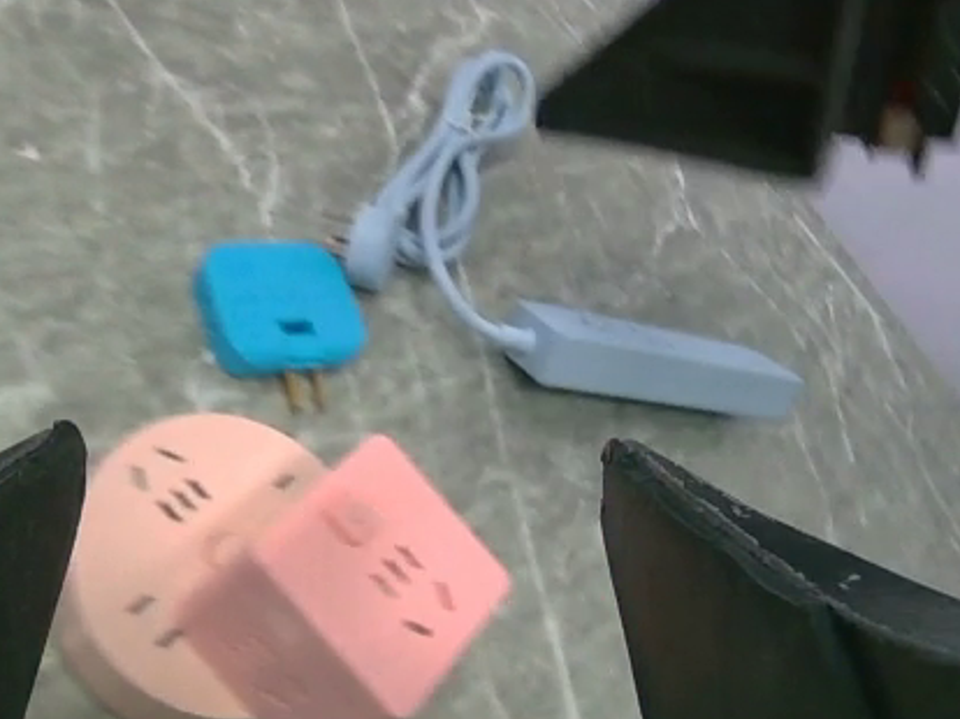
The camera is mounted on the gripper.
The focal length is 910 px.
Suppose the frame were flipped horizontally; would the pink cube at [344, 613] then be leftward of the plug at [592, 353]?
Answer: no
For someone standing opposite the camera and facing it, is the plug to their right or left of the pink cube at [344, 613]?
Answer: left
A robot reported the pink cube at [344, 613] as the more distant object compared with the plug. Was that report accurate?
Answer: no
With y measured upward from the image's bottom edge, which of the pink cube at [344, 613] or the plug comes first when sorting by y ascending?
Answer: the pink cube
